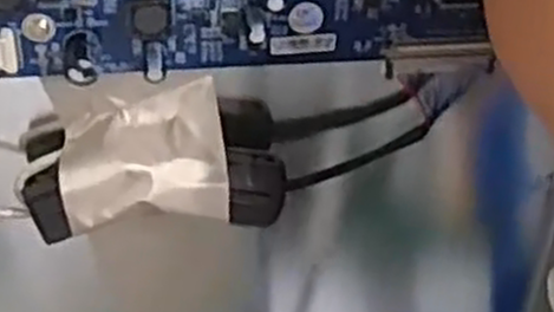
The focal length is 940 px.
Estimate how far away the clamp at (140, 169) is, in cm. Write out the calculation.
Endpoints: (19, 187), (285, 166)
Physical size ~ 8.5 cm
Size in pixels = sqrt((285 - 19)**2 + (187 - 166)**2) = 267 px
Distance = focal length * physical size / size in pixels = 940 * 8.5 / 267 = 29.9 cm
